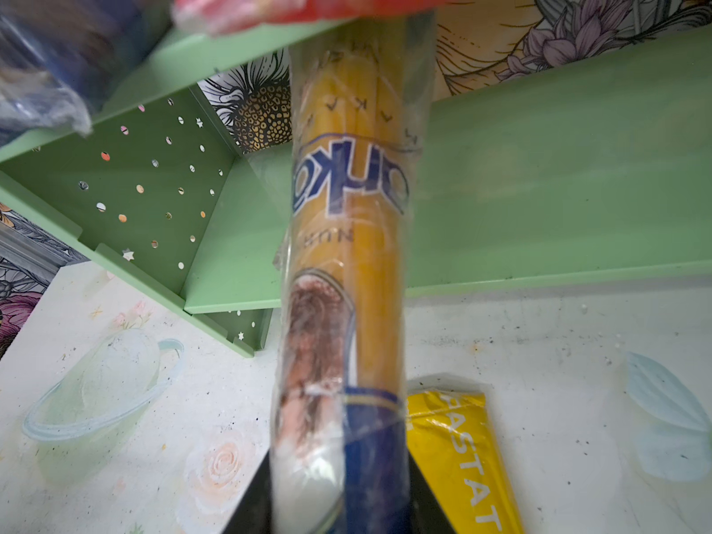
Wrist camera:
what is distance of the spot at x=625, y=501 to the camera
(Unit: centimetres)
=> Looks like 20.8 cm.
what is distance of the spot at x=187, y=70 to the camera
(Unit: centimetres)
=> Looks like 9.7 cm.
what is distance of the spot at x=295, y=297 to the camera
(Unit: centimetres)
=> Looks like 7.5 cm.
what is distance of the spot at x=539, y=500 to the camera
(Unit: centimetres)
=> Looks like 21.7 cm.
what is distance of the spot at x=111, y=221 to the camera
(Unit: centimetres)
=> Looks like 20.7 cm.
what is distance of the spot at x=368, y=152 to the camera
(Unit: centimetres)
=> Looks like 8.5 cm.
